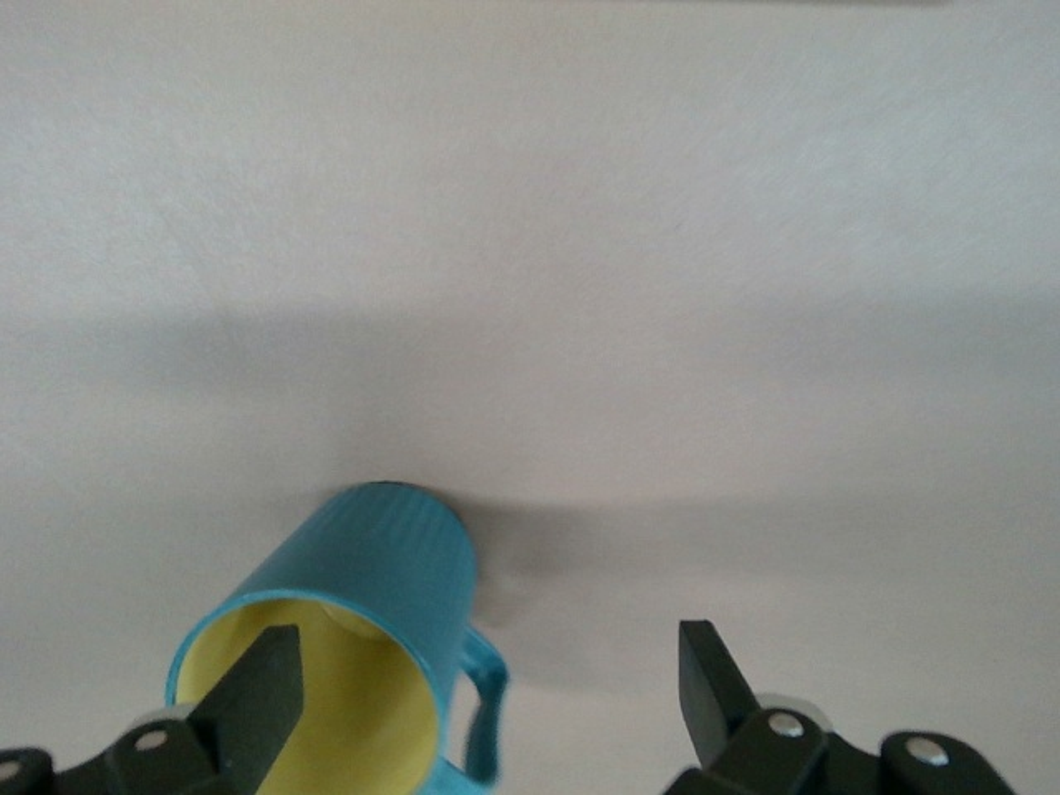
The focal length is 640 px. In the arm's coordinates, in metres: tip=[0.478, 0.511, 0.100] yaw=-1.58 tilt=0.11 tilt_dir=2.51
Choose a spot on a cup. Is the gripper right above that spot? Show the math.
Cup: pixel (373, 578)
Going straight down, the gripper lands at: (521, 497)
Error right in the image ≈ -0.040 m
Error up in the image ≈ 0.000 m
Image right, in the arm's axes = (cos(yaw), sin(yaw)) = (cos(-1.58), sin(-1.58)) = (-0.009, -1.000)
Image up, in the arm's axes = (-sin(yaw), cos(yaw)) = (1.000, -0.009)
Move = error right × image right + error up × image up = -0.040 × (-0.009, -1.000) + 0.000 × (1.000, -0.009) = (0.000, 0.040) m
Target = tip + move = (0.478, 0.511) + (0.000, 0.040) = (0.478, 0.551) m
Length of the move = √(0.000² + 0.040²) = 0.040 m
Lined up (within 0.02 m)? 0.040 ≥ 0.02, so no
